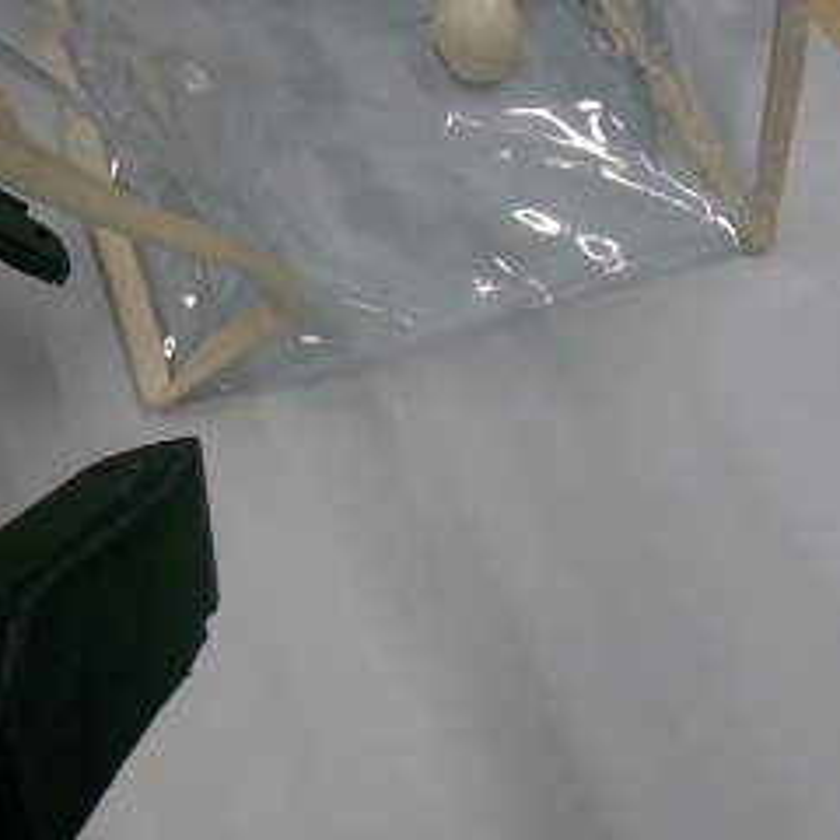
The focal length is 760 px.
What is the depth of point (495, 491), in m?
0.259
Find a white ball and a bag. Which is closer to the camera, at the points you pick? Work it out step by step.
White ball: pixel (470, 61), depth ≈ 34.3 cm
Bag: pixel (341, 201), depth ≈ 30.3 cm
Comparison: 30.3 < 34.3
Closer: bag
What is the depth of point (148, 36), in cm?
32.6
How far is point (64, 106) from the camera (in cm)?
30.2
